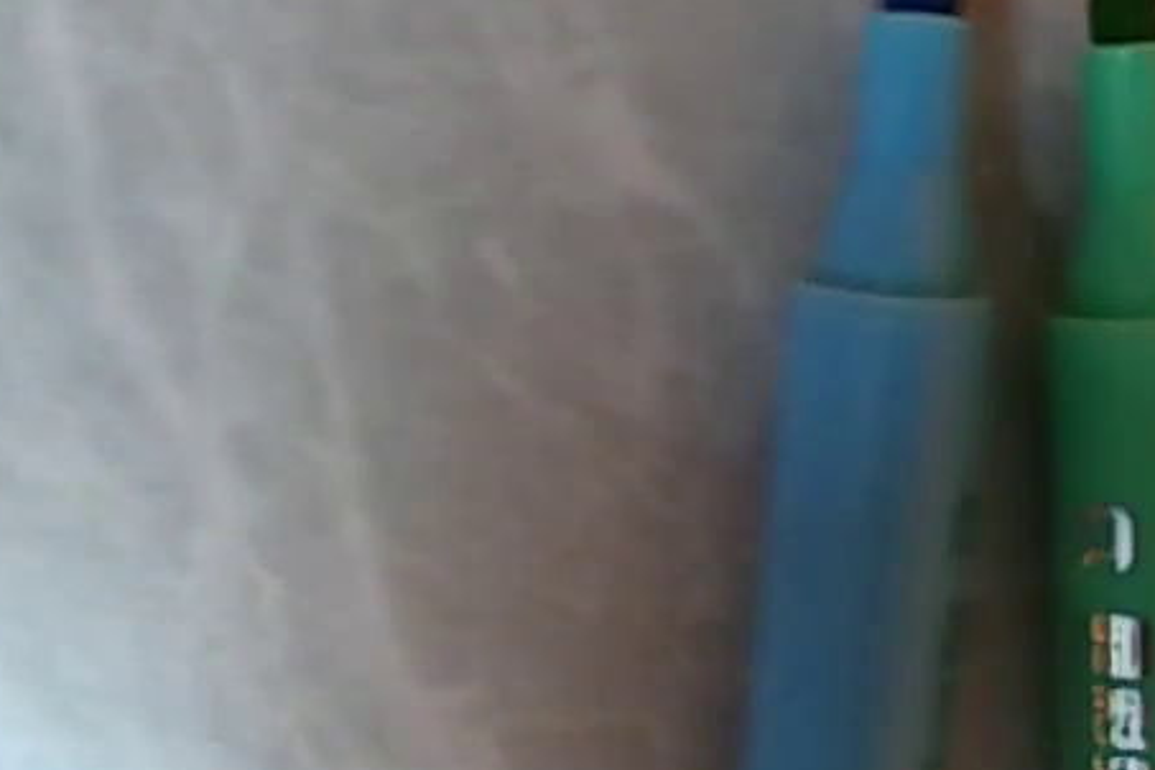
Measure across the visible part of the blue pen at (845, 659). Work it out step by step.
Physical size ≈ 1.4 cm
Edge pixels: (752, 649), (942, 670)
Size in pixels = sqrt((942 - 752)^2 + (670 - 649)^2) = 191 px
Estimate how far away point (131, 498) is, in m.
0.126
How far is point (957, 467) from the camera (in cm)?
11.6
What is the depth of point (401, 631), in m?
0.127
